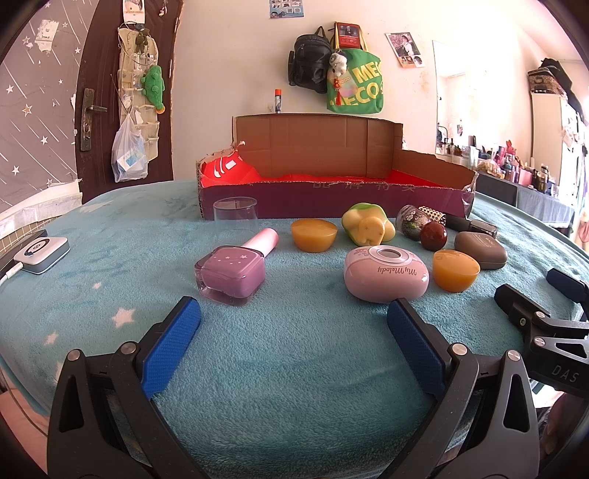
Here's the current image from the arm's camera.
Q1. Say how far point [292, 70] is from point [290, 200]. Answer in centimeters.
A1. 116.2 cm or so.

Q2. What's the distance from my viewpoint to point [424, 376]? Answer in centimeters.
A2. That's 6.2 cm.

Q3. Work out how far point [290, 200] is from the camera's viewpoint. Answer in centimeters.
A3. The depth is 23.1 cm.

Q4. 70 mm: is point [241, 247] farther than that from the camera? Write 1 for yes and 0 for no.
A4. 1

